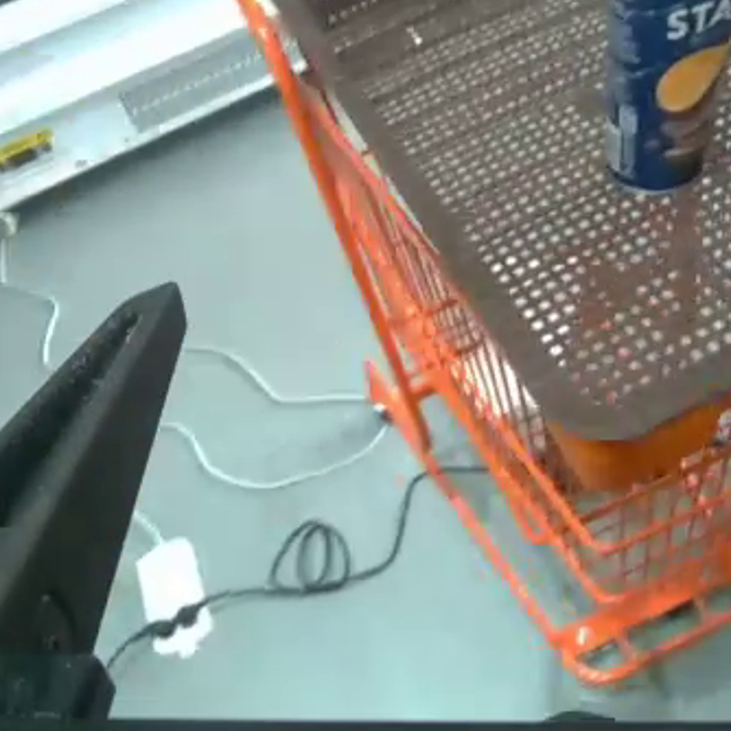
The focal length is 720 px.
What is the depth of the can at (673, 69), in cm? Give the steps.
Real size ≈ 6.0 cm
Opposite edges: (606, 67), (720, 72)
Size in the image = √((720 − 606)² + (72 − 67)²) = 114 px
Distance = focal length × real size ÷ size in the image = 720 × 6.0 ÷ 114 = 37.9 cm
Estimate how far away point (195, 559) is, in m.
1.155
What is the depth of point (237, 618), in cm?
109.5
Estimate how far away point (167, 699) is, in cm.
105.5
